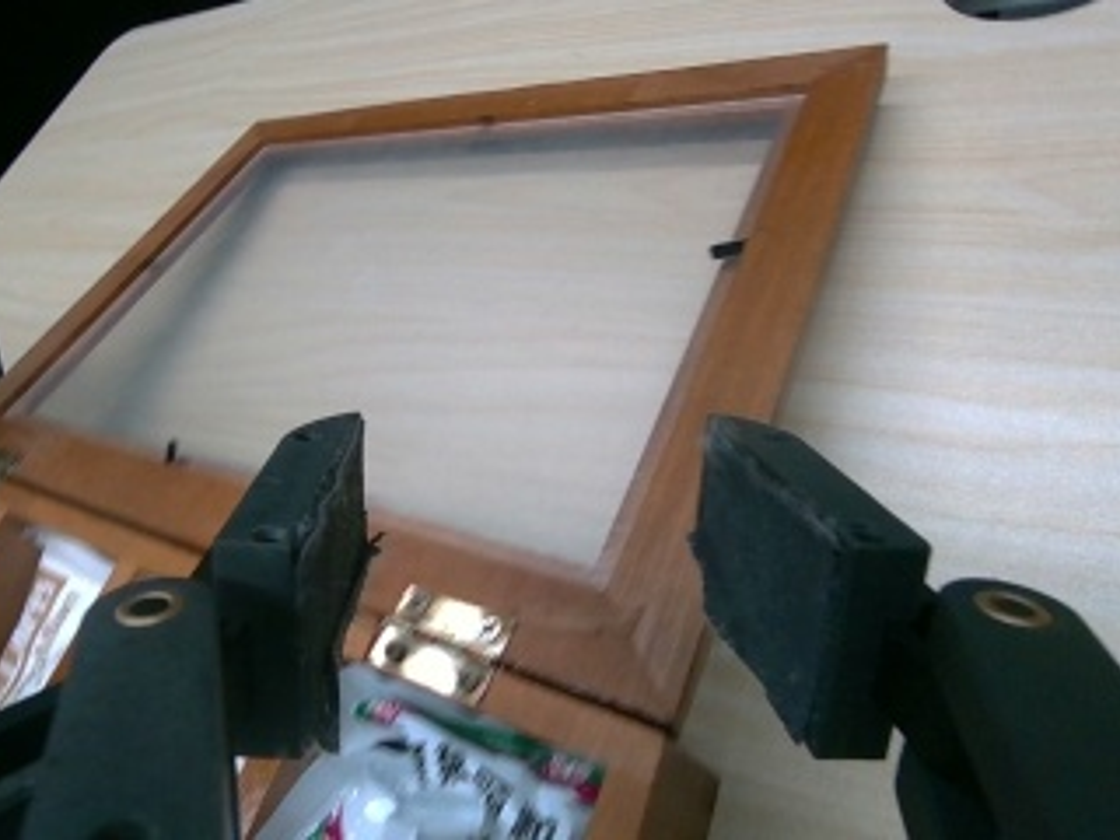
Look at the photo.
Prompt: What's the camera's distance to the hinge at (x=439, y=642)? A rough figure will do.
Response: 14 centimetres, roughly.

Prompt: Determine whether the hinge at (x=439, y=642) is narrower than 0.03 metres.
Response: yes

